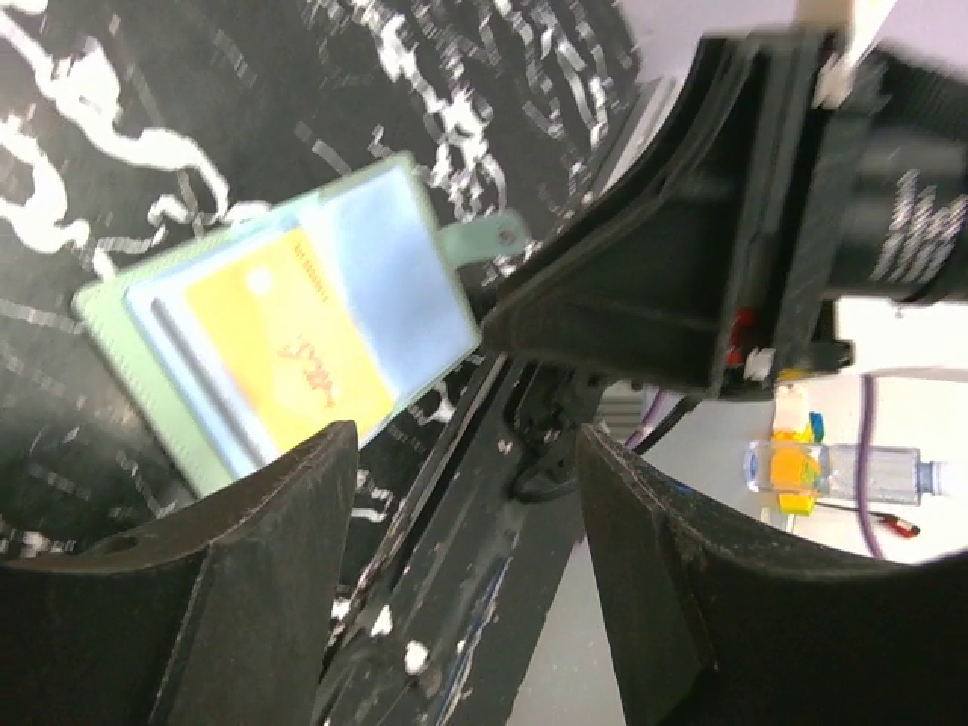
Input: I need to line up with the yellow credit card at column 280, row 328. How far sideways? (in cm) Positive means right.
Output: -7.1
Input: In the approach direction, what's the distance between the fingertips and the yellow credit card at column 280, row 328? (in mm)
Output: 72
